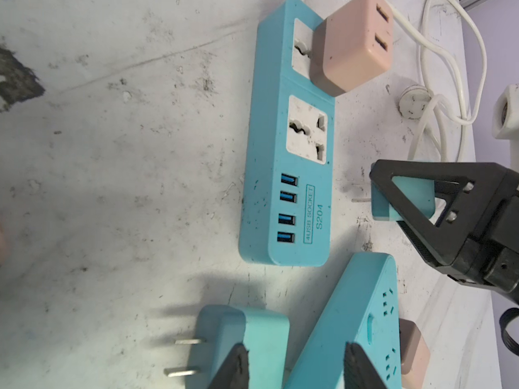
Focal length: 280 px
gripper advance to level with the teal plug at 256,327:
4.1 centimetres.
jaw tip to the blue power strip at 284,236 distance:
7.5 centimetres.
lateral move to align with the teal plug at 256,327:
Left: 2.2 centimetres.
